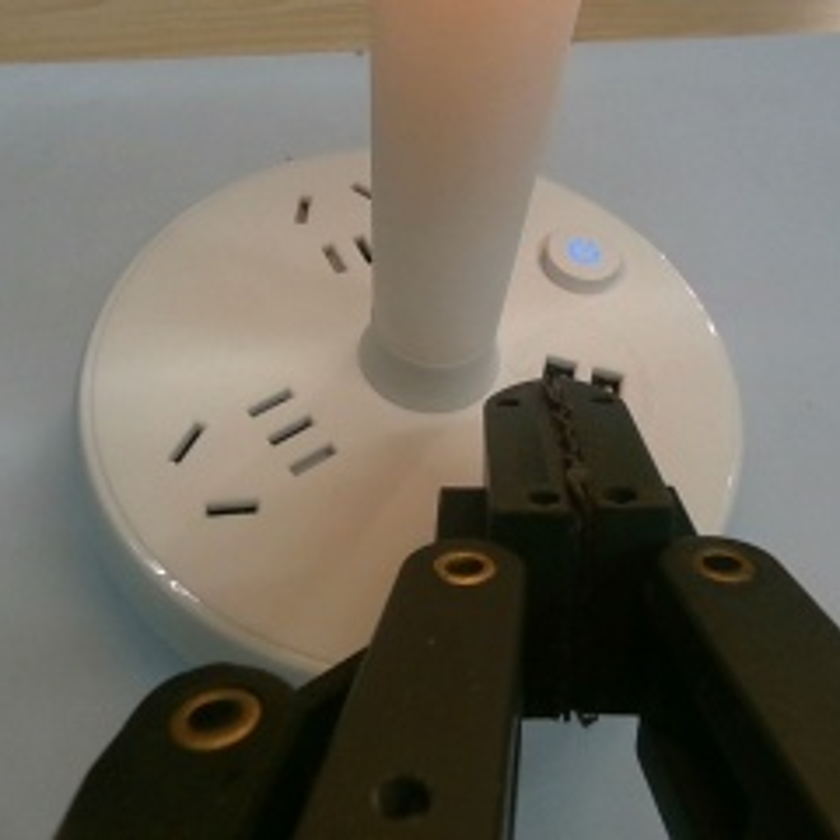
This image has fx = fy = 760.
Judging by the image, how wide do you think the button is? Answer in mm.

15 mm

